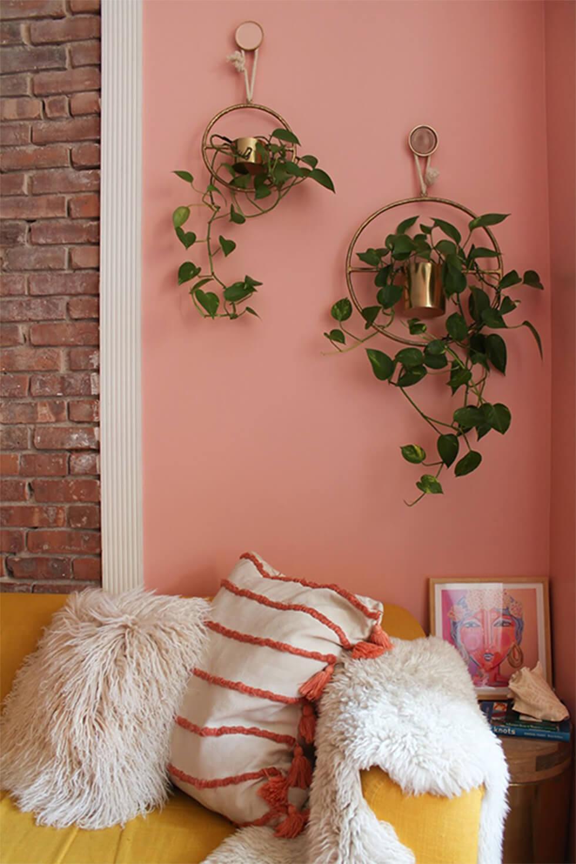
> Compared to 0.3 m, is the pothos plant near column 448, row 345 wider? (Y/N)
Y
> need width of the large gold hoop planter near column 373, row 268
roughly 0.35 m
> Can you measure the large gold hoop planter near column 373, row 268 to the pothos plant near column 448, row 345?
Close to 0.25 m.
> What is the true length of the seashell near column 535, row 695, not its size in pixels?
I'd say 0.14 m.
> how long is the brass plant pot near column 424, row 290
Maybe 0.13 m.
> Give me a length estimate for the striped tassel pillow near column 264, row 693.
Probably 0.48 m.
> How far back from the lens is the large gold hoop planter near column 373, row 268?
It's about 2.23 m away.
